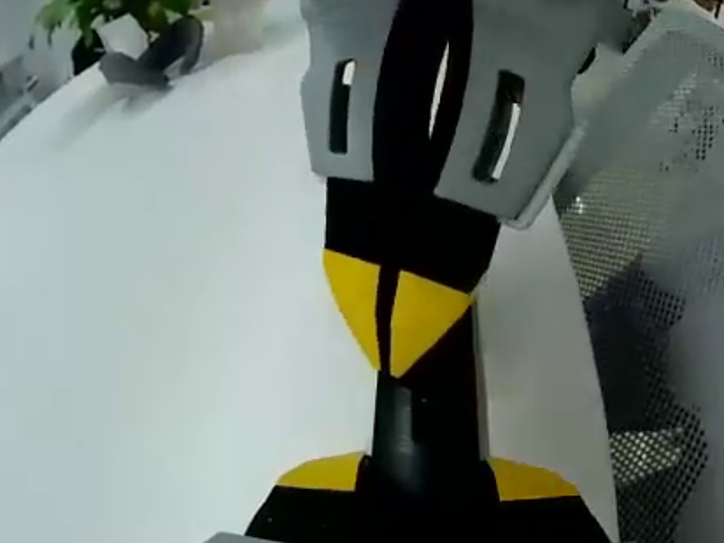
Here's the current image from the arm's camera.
how far is the spot at <260, 41> from the spot at <255, 0> in real life
I need it in centimeters. Leave out the unit.
=> 7.2
Of the spot at <246, 414> and the spot at <260, 41>, which one is farther from the camera?
=> spot at <260, 41>
Distance of the spot at <612, 97> from the lens? I need it in centimeters. Leave out the unit.
=> 19.6
